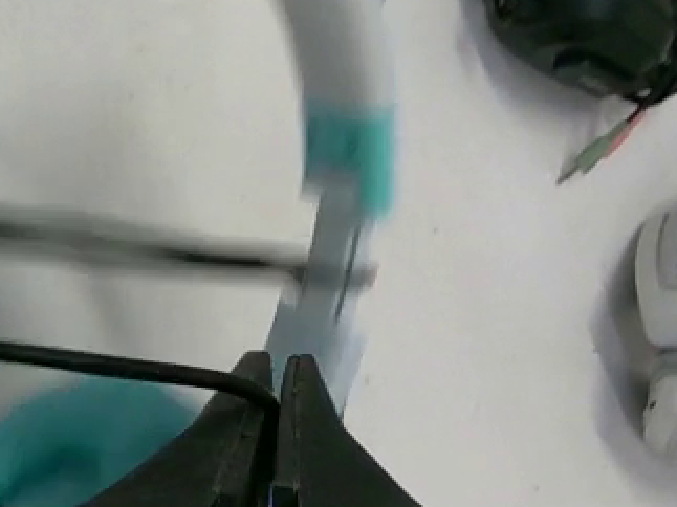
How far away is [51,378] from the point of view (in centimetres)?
30.6

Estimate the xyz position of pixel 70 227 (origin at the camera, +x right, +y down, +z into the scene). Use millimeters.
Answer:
(-102, -10, 311)

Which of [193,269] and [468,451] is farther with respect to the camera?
[468,451]

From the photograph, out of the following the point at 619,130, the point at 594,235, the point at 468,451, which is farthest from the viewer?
the point at 594,235

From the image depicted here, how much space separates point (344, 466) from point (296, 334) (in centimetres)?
8.1

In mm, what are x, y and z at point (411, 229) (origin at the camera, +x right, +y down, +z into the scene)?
(35, -12, 402)

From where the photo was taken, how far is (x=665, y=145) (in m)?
0.513

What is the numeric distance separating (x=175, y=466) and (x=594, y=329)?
417mm

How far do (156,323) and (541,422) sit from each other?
22.8 centimetres

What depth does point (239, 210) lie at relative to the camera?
1.152 feet

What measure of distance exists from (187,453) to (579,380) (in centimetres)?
40.4

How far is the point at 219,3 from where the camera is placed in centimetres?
34.8

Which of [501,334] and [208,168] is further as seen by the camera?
[501,334]

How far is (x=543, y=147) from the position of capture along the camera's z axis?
454 millimetres

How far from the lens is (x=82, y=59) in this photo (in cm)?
31.5

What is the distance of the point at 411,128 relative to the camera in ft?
1.325

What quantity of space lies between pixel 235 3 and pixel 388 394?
191 millimetres

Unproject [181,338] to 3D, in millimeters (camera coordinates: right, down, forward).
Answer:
(-64, 35, 334)

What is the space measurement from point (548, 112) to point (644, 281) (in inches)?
4.16

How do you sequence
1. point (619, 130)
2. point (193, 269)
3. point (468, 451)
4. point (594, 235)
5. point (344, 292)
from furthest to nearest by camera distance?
point (594, 235), point (619, 130), point (468, 451), point (193, 269), point (344, 292)

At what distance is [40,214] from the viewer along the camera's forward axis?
30.5 cm

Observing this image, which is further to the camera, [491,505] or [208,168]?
[491,505]

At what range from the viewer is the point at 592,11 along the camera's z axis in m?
0.385
